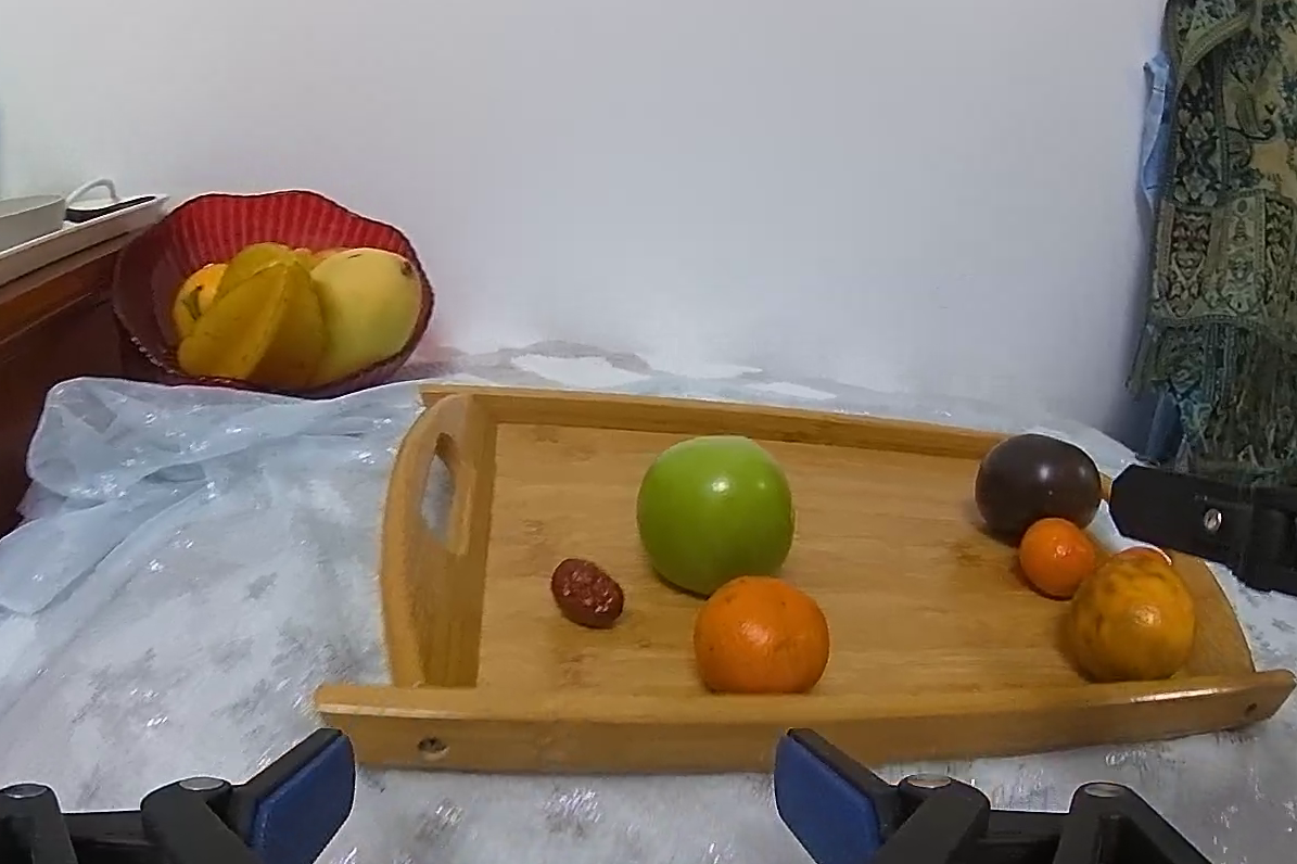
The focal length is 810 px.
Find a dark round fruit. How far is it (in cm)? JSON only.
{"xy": [1029, 479], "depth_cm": 33.3}
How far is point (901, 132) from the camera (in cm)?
60.0
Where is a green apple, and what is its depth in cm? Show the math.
Location: (715, 518)
Opposite edges: (640, 536), (788, 487)
Span in the image = sqrt((788 - 640)^2 + (536 - 487)^2) = 156 px
Physical span ≈ 5.7 cm
Depth = focal length * physical span / span in the image = 810 * 5.7 / 156 = 29.6 cm
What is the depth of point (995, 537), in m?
0.365
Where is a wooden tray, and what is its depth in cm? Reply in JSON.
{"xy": [951, 660], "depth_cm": 27.7}
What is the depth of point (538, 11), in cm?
54.3
